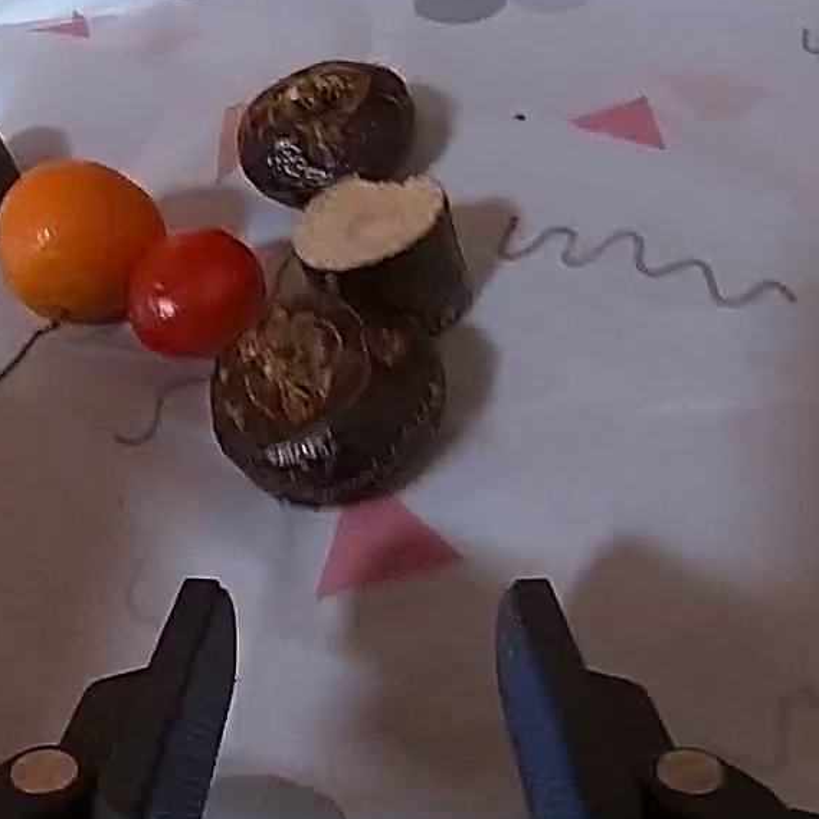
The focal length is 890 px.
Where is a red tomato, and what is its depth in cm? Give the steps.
Location: (195, 287)
Edge pixels: (128, 292), (265, 292)
Size in pixels = 265 − 128 = 137 px
Actual size ≈ 3.0 cm
Distance from the camera = focal length × actual size ÷ size in pixels = 890 × 3.0 ÷ 137 = 19.5 cm
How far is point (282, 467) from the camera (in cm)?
15.4
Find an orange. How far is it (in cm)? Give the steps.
Location: (75, 235)
Edge pixels: (34, 311), (110, 167)
Size in pixels = √((110 − 34)² + (311 − 167)²) = 163 px
Actual size ≈ 3.8 cm
Distance from the camera = focal length × actual size ÷ size in pixels = 890 × 3.8 ÷ 163 = 20.7 cm
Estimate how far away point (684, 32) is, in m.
0.235
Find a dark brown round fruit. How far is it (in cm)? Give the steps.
Location: (323, 124)
Edge pixels: (239, 156), (412, 102)
Size in pixels = √((412 − 239)² + (156 − 102)²) = 181 px
Actual size ≈ 4.5 cm
Distance from the camera = focal length × actual size ÷ size in pixels = 890 × 4.5 ÷ 181 = 22.1 cm
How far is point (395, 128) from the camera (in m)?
0.210
